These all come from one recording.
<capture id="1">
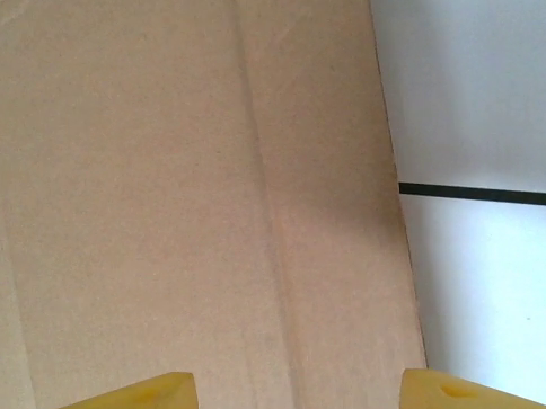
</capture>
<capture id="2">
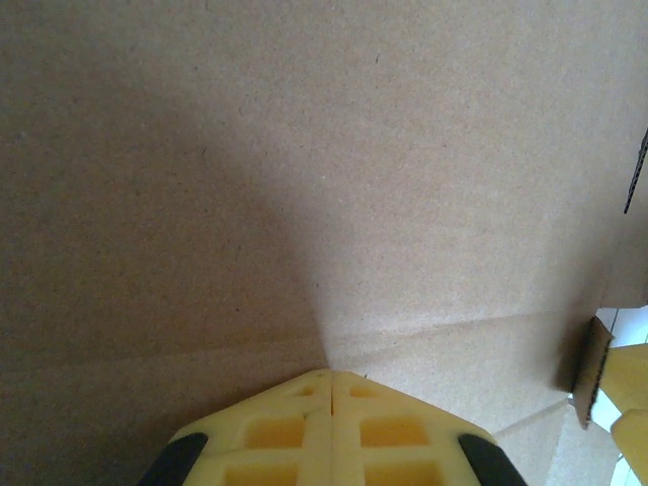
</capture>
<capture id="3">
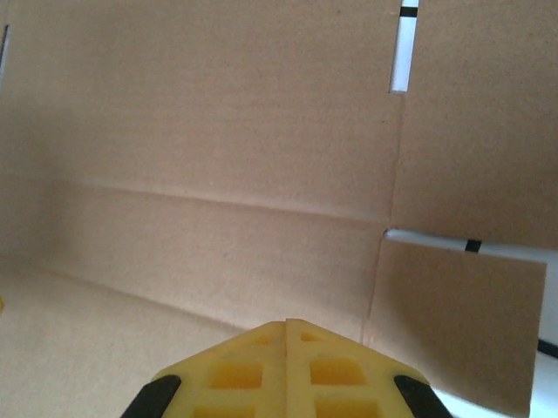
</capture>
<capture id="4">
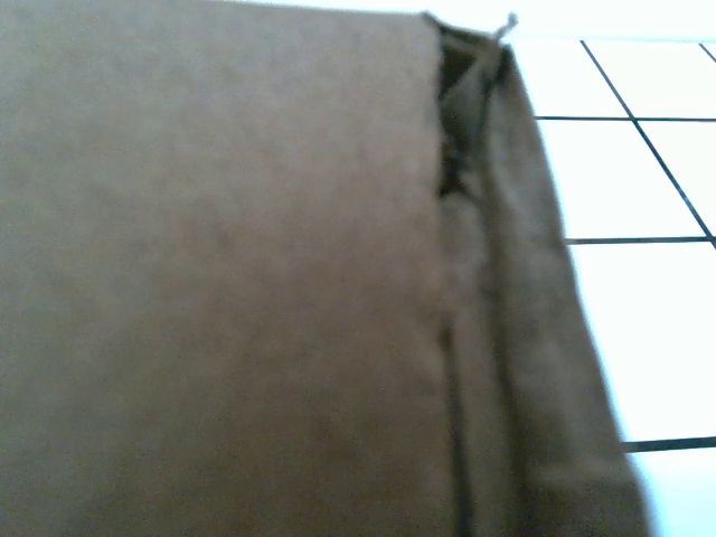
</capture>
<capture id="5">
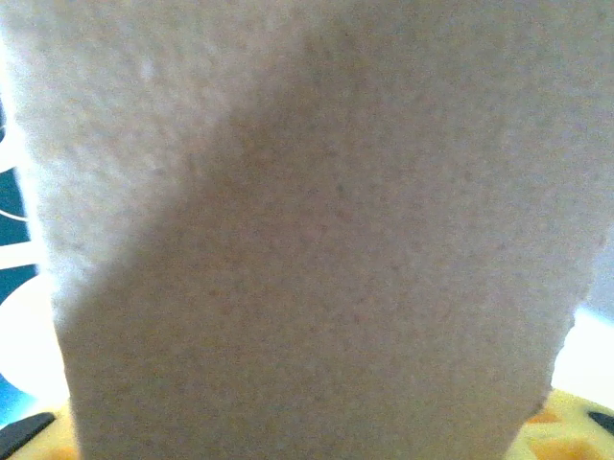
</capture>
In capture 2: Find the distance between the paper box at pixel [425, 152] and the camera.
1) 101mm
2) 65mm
1) 101mm
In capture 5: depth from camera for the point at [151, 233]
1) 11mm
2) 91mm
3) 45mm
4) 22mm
3) 45mm
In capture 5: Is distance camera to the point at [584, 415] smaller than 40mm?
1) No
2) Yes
1) No
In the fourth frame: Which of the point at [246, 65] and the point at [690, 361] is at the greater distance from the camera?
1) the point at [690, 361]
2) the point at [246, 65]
2) the point at [246, 65]
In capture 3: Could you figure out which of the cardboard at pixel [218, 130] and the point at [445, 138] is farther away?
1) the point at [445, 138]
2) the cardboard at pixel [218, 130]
2) the cardboard at pixel [218, 130]
